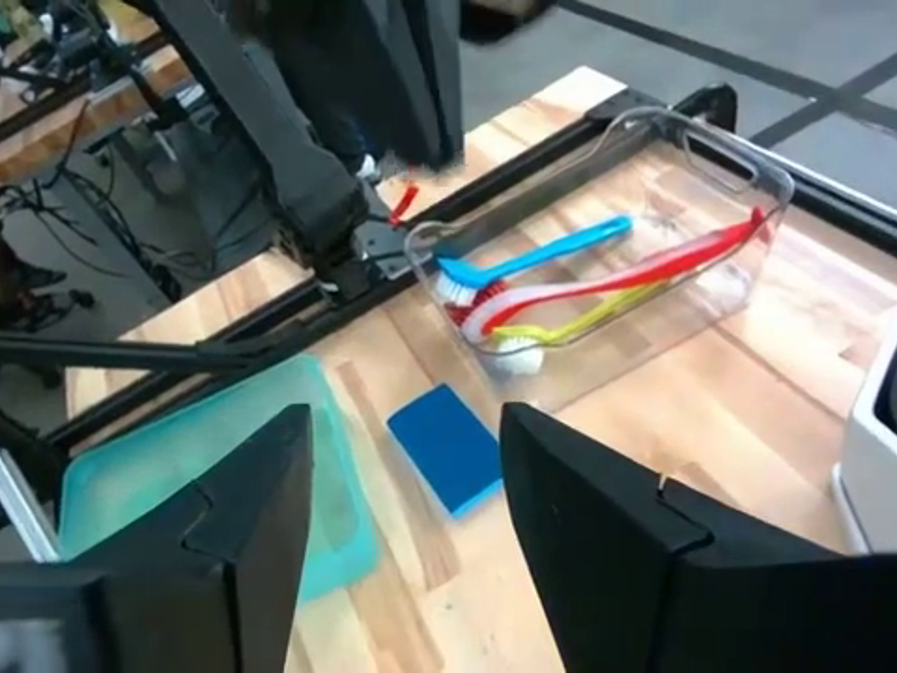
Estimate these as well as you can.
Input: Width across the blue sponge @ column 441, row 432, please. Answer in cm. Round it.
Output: I'd put it at 6 cm.
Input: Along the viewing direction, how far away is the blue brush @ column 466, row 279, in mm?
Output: 533 mm or so.
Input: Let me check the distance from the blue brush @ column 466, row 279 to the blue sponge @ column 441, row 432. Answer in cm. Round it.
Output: It's about 14 cm.
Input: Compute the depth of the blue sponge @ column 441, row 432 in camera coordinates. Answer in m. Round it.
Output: It's 0.50 m away.
